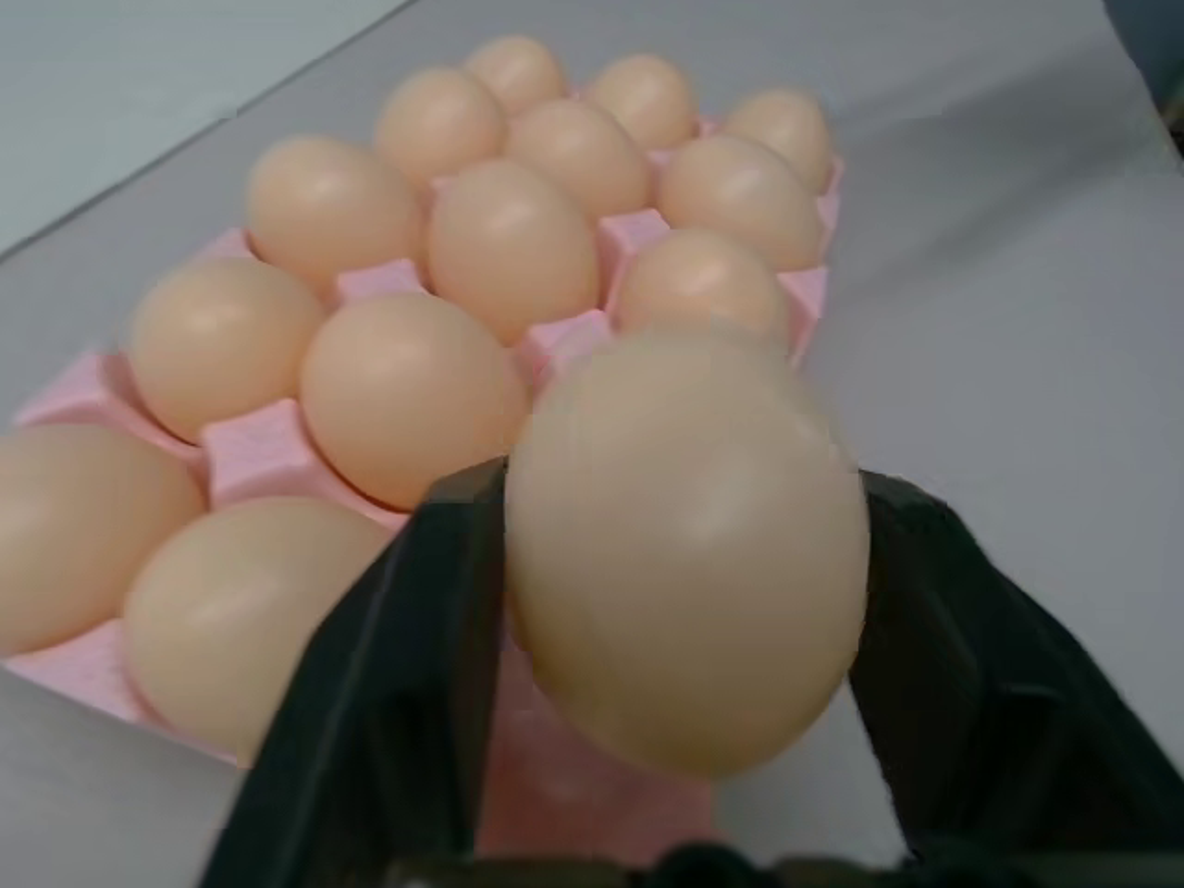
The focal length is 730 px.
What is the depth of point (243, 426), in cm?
12.6
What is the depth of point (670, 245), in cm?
15.3
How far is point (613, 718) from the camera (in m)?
0.077
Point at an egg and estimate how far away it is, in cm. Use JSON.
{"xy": [685, 544], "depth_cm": 7.1}
